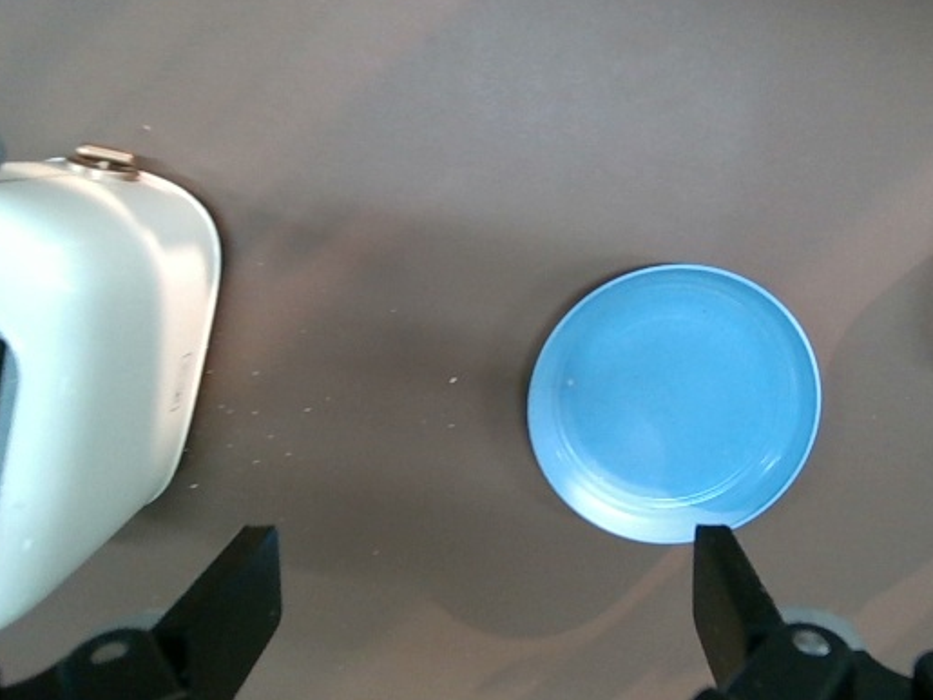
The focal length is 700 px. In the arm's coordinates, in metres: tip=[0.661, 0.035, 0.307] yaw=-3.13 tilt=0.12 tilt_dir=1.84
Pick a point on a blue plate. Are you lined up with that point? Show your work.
Blue plate: at (674, 398)
Spot straight below the gripper: (503, 269)
Error right in the image ≈ 0.119 m
Error up in the image ≈ -0.094 m
Image right, in the arm's axes = (cos(yaw), sin(yaw)) = (cos(-3.13), sin(-3.13)) = (-1.000, -0.012)
Image up, in the arm's axes = (-sin(yaw), cos(yaw)) = (0.012, -1.000)
Move = error right × image right + error up × image up = 0.119 × (-1.000, -0.012) + (-0.094) × (0.012, -1.000) = (-0.120, 0.093) m
Goal = tip + move = (0.661, 0.035) + (-0.120, 0.093) = (0.541, 0.128) m
Distance to move = √((-0.120)² + 0.093²) = 0.152 m
Lined up (within 0.02 m)? 0.152 ≥ 0.02, so no
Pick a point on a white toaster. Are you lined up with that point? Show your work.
White toaster: at (82, 258)
Spot straight below the gripper: (503, 269)
Error right in the image ≈ -0.190 m
Error up in the image ≈ 0.039 m
Image right, in the arm's axes = (cos(yaw), sin(yaw)) = (cos(-3.13), sin(-3.13)) = (-1.000, -0.012)
Image up, in the arm's axes = (-sin(yaw), cos(yaw)) = (0.012, -1.000)
Move = error right × image right + error up × image up = -0.190 × (-1.000, -0.012) + 0.039 × (0.012, -1.000) = (0.190, -0.037) m
Goal = tip + move = (0.661, 0.035) + (0.190, -0.037) = (0.851, -0.002) m
Distance to move = √(0.190² + (-0.037)²) = 0.194 m
Lined up (within 0.02 m)? 0.194 ≥ 0.02, so no
